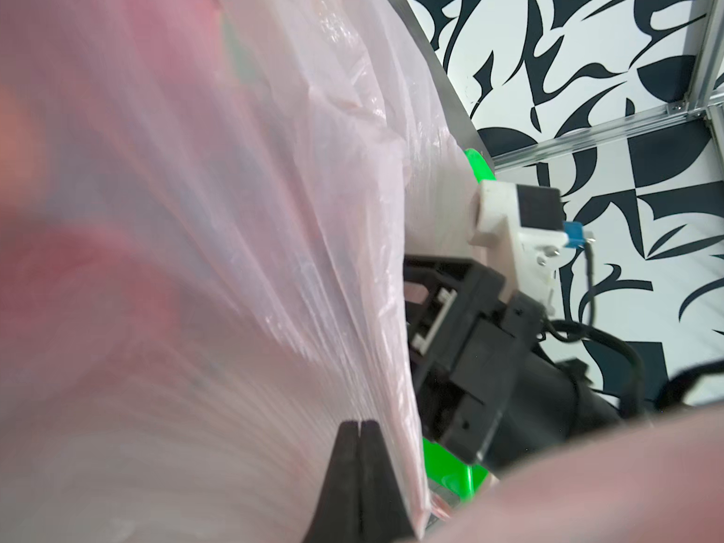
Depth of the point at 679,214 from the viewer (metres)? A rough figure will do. Its depth is about 0.69 m.
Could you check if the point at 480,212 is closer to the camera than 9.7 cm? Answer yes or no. no
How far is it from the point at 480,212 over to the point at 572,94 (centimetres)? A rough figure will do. approx 75 cm
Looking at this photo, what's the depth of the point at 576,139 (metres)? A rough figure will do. Approximately 0.82 m.
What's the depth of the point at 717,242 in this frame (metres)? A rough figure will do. It's roughly 0.64 m from the lens.
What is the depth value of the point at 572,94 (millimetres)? Roughly 711 mm.
